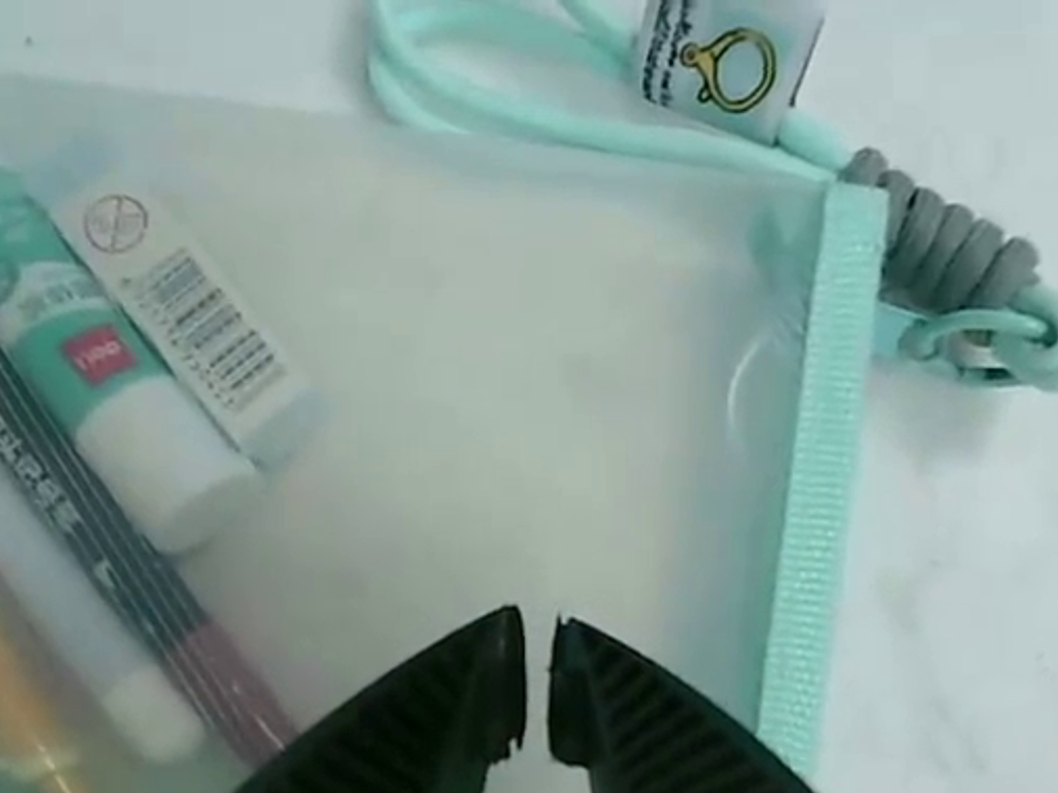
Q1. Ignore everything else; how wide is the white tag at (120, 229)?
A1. 0.6 inches

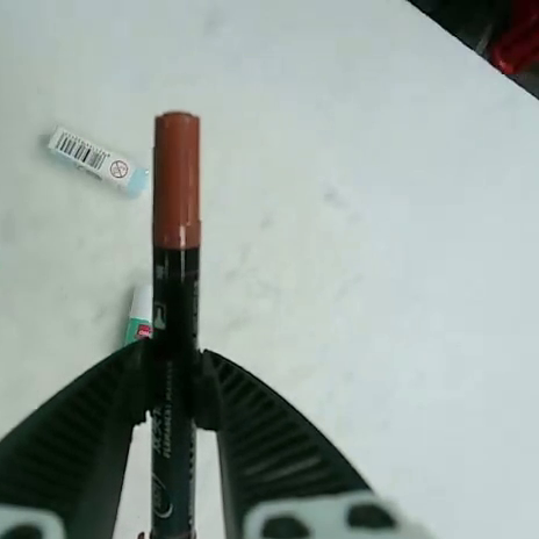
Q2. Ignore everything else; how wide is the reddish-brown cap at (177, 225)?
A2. 0.4 inches

